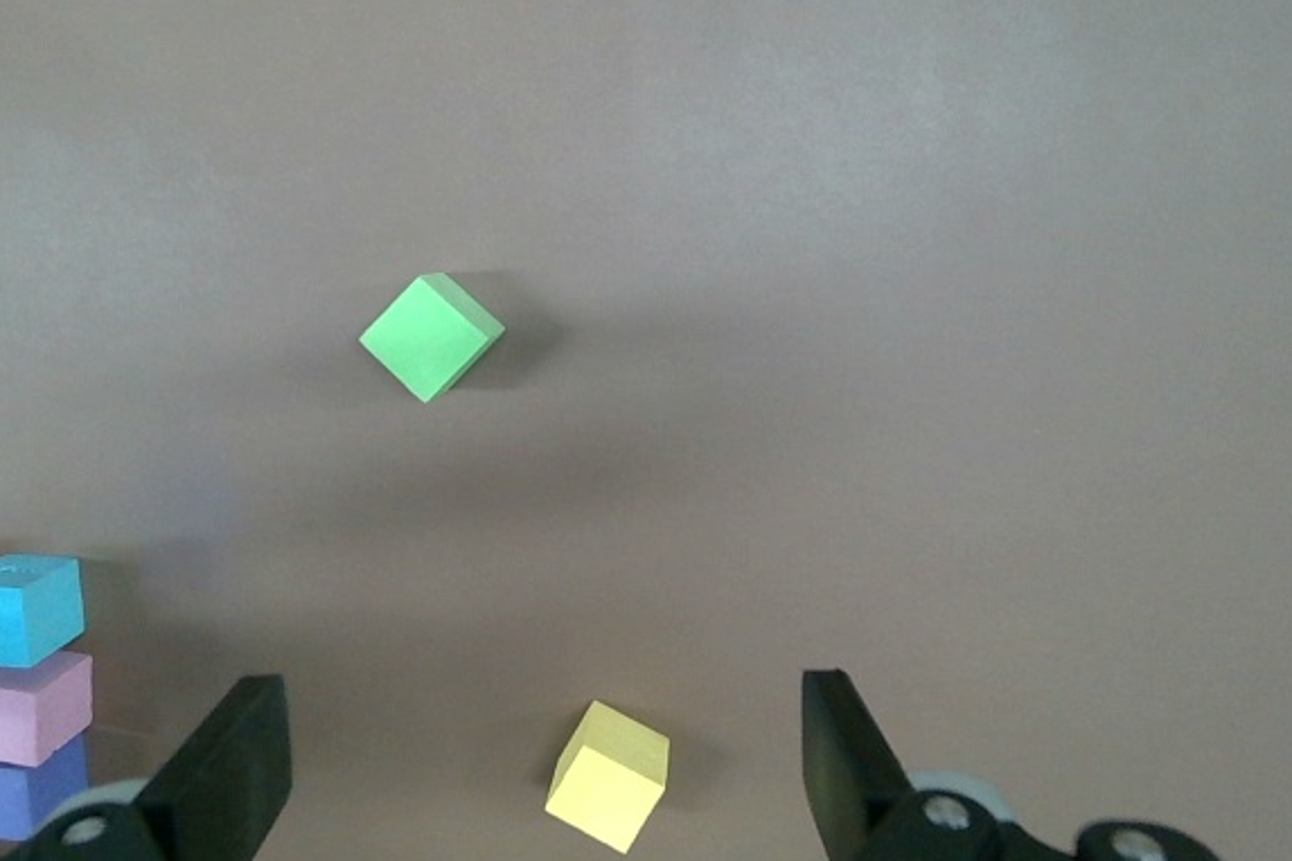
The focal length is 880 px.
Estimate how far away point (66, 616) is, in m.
0.651
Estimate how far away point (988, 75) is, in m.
0.546
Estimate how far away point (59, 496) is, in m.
0.662
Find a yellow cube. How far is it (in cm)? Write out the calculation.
Position in the image: (609, 776)
Edge pixels: (581, 830), (639, 723)
Apparent size = sqrt((639 - 581)^2 + (830 - 723)^2) = 122 px
True size: about 8.1 cm
Depth = focal length * true size / apparent size = 880 * 8.1 / 122 = 58.4 cm
